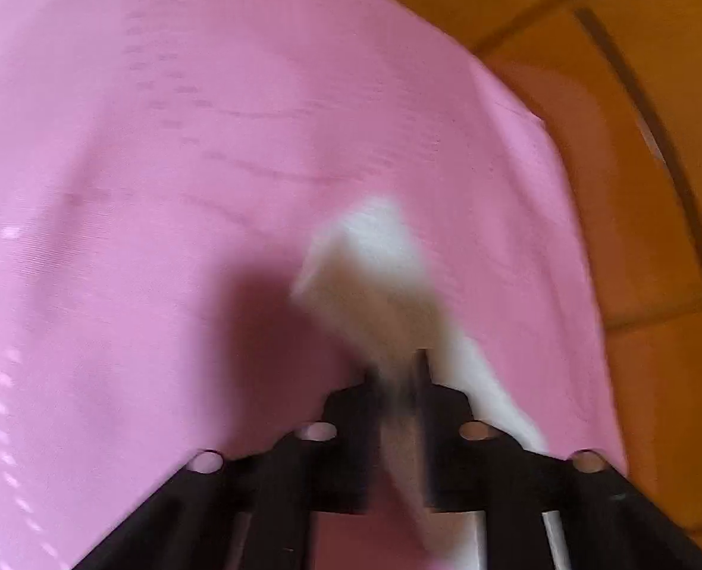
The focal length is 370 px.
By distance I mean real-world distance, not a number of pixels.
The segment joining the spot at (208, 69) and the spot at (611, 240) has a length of 37.7 centimetres.
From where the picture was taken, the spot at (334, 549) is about 10.5 centimetres away.
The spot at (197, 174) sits 10.3 centimetres from the camera.
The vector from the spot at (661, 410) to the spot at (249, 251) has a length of 46.2 centimetres.
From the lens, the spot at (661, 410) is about 29.4 centimetres away.
